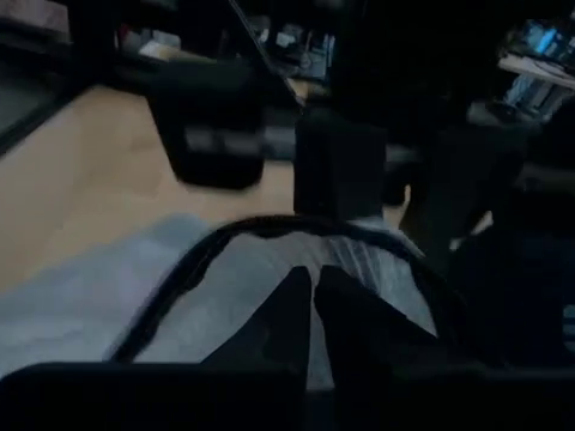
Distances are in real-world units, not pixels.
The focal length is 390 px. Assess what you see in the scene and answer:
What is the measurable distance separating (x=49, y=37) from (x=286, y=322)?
0.489m

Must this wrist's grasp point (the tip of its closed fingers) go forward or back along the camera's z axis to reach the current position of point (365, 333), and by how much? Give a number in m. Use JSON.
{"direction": "back", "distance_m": 0.042}

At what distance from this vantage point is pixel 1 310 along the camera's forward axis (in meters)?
0.201

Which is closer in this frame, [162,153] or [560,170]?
[560,170]

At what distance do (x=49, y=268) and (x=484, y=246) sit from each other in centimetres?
27.1

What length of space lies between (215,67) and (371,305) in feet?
0.345

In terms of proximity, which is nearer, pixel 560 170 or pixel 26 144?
pixel 560 170

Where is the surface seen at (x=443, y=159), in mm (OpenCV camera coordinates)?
(57, -20, 142)

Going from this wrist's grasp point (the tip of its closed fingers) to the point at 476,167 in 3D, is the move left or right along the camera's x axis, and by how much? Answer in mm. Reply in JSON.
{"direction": "right", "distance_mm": 59}

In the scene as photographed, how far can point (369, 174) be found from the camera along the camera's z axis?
0.133 m

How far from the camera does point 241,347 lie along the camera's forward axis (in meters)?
0.062

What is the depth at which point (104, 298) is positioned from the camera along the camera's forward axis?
0.725ft

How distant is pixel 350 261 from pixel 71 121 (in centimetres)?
34.1

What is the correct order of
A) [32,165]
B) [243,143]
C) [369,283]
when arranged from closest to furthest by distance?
1. [369,283]
2. [243,143]
3. [32,165]

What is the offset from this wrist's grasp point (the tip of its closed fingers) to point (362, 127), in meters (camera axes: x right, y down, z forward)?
(0.017, -0.048, 0.020)

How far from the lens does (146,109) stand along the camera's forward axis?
1.358 ft

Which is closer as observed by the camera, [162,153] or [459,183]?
[459,183]

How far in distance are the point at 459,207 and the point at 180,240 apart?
0.185m

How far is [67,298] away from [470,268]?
0.245 m

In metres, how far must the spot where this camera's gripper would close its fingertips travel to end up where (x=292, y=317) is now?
0.037

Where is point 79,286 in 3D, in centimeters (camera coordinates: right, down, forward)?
(-12.3, 4.2, 22.4)

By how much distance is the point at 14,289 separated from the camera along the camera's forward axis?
213mm

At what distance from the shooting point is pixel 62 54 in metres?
0.404

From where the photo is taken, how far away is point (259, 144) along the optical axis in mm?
158

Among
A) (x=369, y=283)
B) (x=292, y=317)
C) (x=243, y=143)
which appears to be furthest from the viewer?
(x=243, y=143)

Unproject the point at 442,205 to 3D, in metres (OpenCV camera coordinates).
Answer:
(0.060, -0.004, 0.153)

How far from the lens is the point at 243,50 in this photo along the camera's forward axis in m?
0.394
